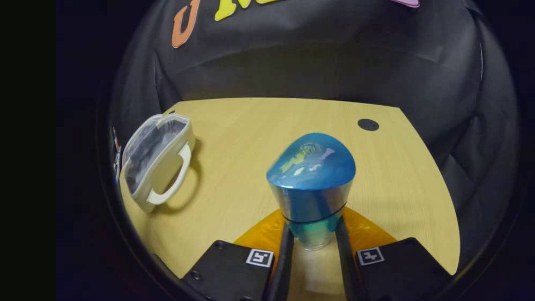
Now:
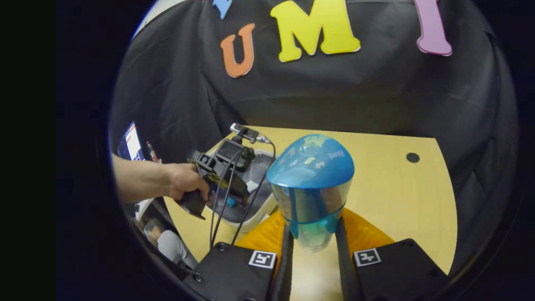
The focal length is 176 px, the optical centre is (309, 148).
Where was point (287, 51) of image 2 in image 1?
[223, 9]
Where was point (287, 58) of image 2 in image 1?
[221, 16]
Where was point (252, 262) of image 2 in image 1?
on the gripper
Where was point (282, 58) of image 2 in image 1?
[217, 17]
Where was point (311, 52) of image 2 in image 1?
[245, 5]
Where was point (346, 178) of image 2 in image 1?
on the gripper
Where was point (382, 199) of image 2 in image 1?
hidden
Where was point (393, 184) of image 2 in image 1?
hidden
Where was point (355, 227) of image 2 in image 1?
on the gripper
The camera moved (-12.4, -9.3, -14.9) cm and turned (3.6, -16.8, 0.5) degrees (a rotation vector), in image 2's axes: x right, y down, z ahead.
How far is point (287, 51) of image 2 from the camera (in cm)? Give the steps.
Same point in image 1: (223, 9)
Lens distortion: too large to triangulate
Depth by eye ≈ 68.9 cm
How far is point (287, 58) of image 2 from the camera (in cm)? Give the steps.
Same point in image 1: (221, 16)
Lens distortion: too large to triangulate
Depth by eye ≈ 71.3 cm
